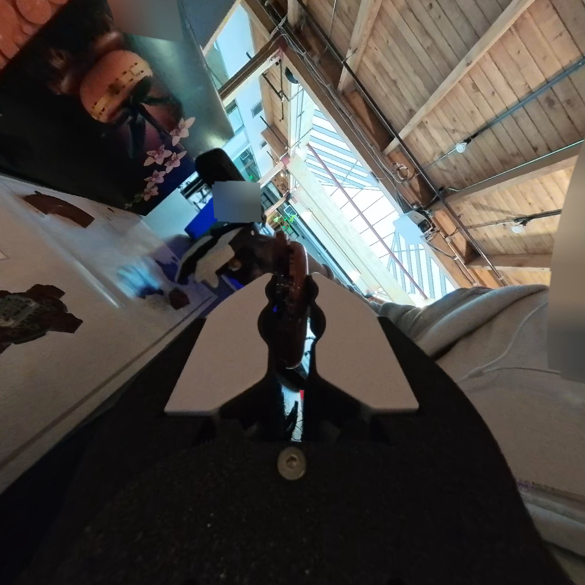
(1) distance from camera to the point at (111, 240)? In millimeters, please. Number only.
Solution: 256
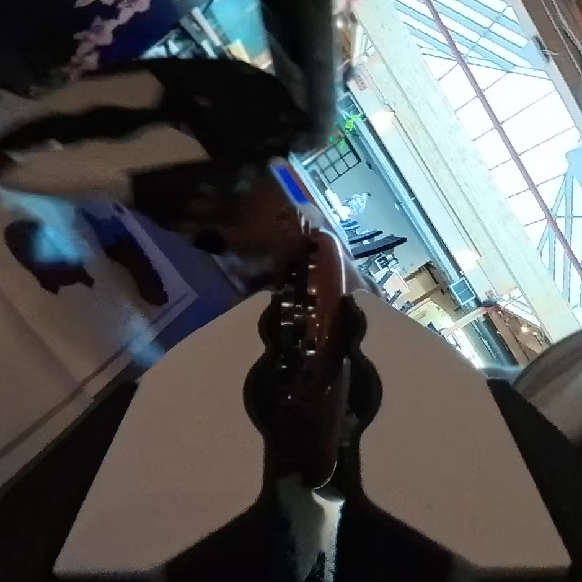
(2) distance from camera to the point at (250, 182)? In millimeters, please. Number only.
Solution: 268
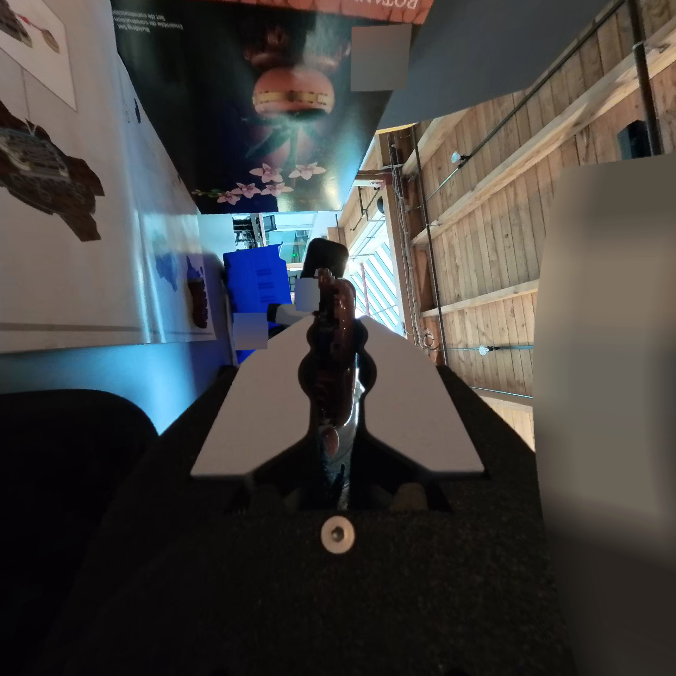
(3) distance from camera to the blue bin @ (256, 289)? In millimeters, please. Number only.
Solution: 484
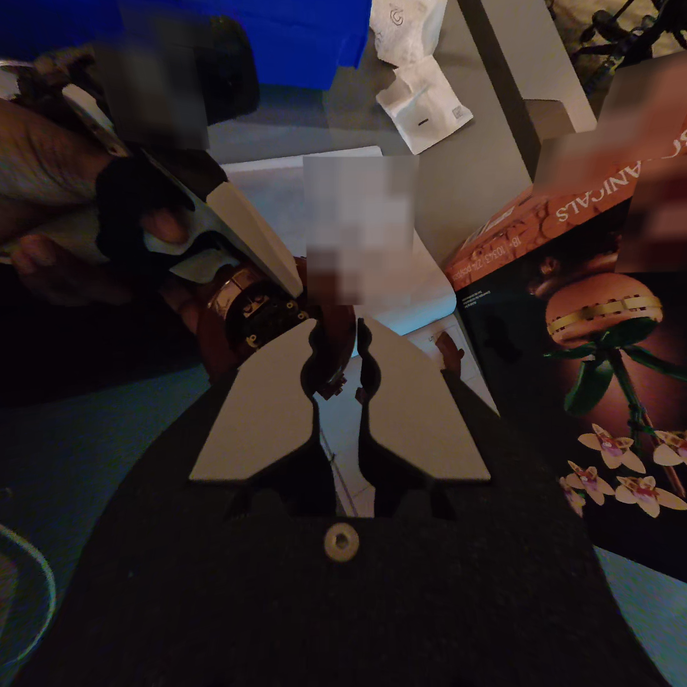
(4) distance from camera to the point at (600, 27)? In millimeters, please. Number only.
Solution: 1804
